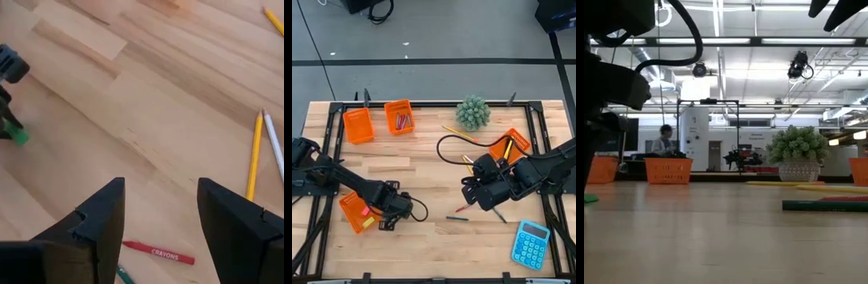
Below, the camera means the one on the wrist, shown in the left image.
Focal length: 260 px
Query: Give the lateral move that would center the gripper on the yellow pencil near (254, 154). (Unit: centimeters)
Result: right by 13.1 centimeters
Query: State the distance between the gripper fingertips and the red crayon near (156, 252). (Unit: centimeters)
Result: ~22.5 centimeters
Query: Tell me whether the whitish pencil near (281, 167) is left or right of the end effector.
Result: right
